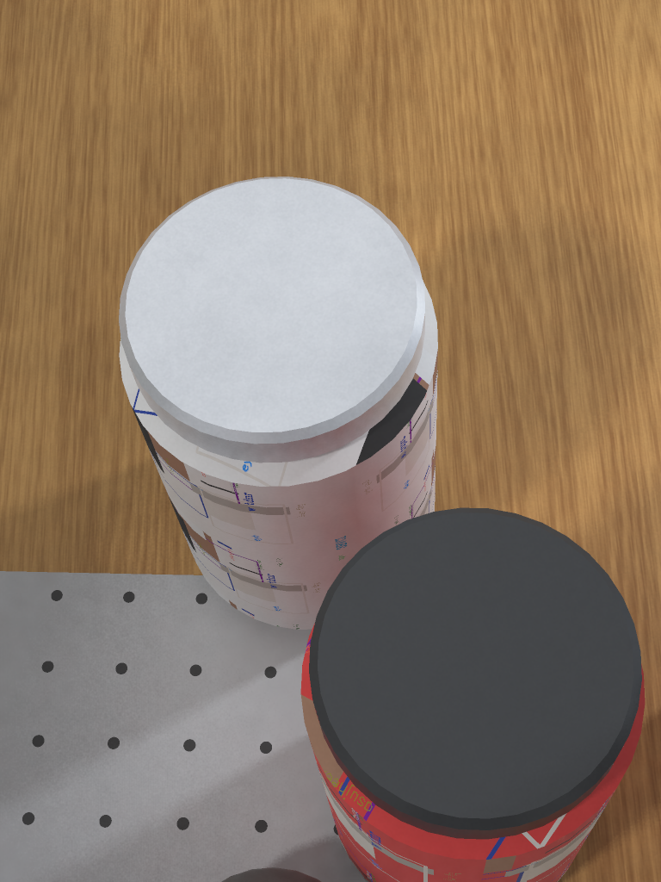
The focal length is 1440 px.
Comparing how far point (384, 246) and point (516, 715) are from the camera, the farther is point (384, 246).
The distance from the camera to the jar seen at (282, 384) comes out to 13.6 inches.
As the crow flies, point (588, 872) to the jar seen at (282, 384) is 7.4 inches.
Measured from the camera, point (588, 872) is 17.0 inches away.
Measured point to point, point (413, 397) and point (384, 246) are 1.5 inches apart.
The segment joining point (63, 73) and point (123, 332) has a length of 9.9 inches.
